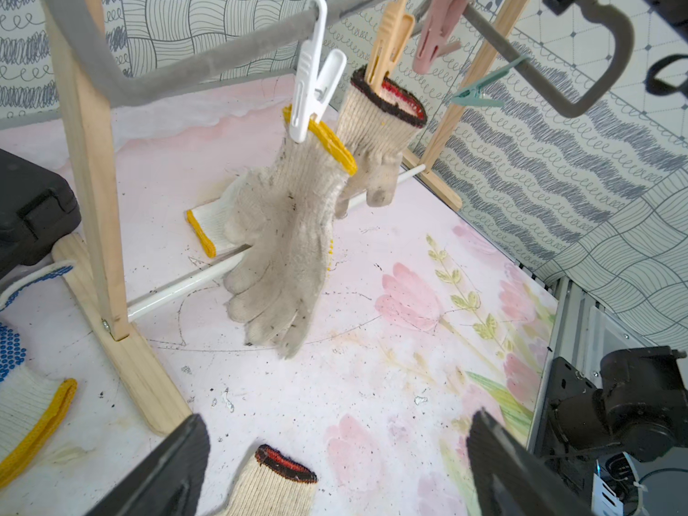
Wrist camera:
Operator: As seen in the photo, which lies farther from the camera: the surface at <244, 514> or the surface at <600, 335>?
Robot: surface at <600, 335>
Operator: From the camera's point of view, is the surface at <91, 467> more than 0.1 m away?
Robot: yes
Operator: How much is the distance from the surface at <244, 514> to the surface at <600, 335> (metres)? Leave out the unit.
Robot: 0.620
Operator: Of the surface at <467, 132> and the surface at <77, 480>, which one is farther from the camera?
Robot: surface at <467, 132>
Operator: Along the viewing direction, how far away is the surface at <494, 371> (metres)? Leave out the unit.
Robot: 0.433
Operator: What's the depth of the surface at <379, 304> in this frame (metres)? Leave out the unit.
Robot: 0.424
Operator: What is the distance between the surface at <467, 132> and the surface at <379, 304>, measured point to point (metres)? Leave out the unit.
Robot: 0.400
